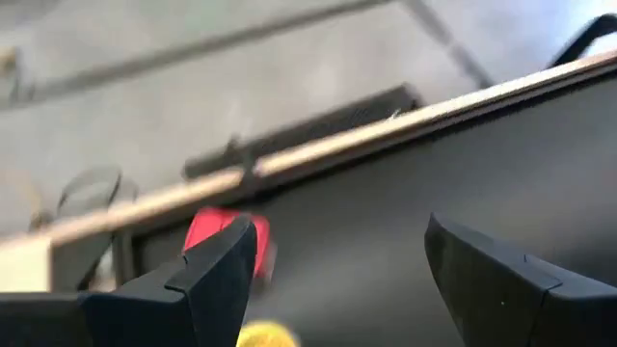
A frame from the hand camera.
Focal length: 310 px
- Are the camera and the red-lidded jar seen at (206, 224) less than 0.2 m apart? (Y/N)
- N
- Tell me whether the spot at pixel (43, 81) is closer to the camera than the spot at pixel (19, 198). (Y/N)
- N
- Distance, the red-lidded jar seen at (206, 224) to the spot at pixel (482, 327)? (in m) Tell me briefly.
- About 0.25 m.
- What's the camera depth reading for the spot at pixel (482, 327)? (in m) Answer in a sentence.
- That's 0.08 m.
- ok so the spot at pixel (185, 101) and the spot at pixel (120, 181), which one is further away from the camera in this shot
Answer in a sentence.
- The spot at pixel (185, 101) is further away.
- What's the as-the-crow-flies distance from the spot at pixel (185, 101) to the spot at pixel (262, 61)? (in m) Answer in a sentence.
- It comes to 0.43 m.
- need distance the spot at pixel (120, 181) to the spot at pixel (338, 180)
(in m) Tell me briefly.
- Around 1.18 m.
